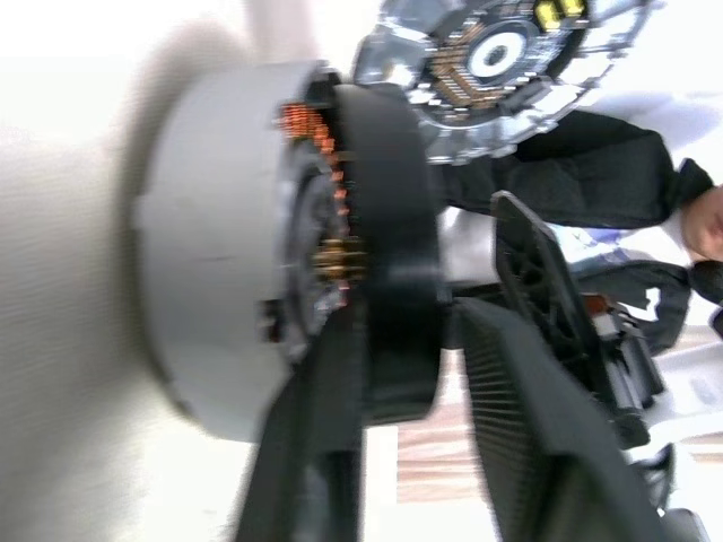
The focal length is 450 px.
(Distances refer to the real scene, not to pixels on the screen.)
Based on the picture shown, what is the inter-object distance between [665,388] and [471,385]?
0.150 m

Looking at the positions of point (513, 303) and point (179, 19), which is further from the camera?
point (513, 303)

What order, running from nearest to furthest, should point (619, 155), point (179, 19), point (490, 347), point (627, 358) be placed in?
point (490, 347) < point (179, 19) < point (627, 358) < point (619, 155)

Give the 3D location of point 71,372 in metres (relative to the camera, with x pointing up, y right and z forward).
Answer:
(-0.017, -0.051, 0.078)

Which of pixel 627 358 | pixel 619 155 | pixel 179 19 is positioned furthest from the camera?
pixel 619 155

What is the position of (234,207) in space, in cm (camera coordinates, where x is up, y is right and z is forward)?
(1.3, -2.3, 8.3)

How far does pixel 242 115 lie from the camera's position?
9.1 cm

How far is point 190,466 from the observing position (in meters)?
0.110

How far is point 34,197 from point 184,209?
0.077ft

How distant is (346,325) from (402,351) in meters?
0.018

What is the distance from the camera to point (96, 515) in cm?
8.3

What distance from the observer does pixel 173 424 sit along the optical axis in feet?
0.341

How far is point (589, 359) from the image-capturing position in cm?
18.8

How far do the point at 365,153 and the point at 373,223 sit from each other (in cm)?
1.6

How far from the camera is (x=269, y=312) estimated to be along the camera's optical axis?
8.4cm

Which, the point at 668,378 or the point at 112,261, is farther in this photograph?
the point at 668,378

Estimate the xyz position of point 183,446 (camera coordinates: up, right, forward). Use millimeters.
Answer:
(-42, -43, 108)

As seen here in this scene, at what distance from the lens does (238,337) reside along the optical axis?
3.37 inches

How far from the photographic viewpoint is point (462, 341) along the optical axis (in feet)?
0.302

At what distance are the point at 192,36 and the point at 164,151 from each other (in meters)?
0.040

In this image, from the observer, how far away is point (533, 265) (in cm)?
18.5

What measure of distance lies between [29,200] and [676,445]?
0.239 meters

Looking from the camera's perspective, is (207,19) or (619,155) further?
(619,155)
